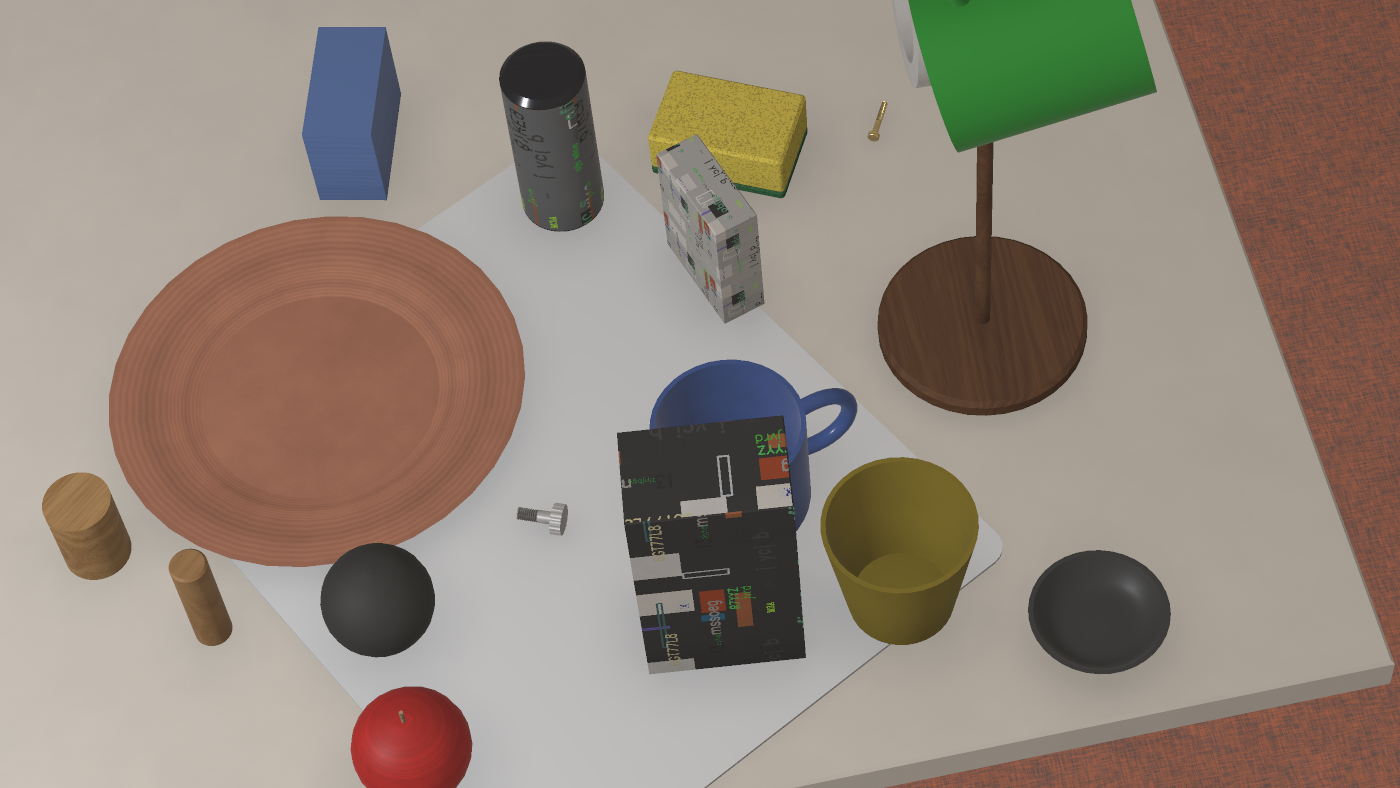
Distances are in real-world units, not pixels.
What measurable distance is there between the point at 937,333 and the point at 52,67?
63.8 cm

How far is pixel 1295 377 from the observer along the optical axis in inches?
113.00

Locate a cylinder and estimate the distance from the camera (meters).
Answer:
(87,526), 1.853 meters

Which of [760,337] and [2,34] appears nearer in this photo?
[760,337]

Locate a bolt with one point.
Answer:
(874, 132)

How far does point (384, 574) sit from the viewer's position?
1.810 m

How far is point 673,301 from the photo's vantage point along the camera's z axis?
1.981m

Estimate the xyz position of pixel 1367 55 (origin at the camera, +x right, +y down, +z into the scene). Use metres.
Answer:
(0.650, -0.330, 3.067)

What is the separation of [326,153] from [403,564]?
31.9cm

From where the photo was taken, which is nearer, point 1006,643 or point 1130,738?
point 1006,643

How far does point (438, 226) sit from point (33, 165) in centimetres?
28.0

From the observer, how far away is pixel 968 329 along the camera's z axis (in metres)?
1.941

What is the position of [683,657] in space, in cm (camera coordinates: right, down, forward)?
(-1.0, 15.3, 182.3)

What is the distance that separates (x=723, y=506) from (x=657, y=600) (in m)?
0.096

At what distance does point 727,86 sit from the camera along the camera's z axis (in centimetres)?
202.7

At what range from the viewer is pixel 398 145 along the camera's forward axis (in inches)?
81.37

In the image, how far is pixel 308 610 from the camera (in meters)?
1.876

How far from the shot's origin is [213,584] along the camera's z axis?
1825mm
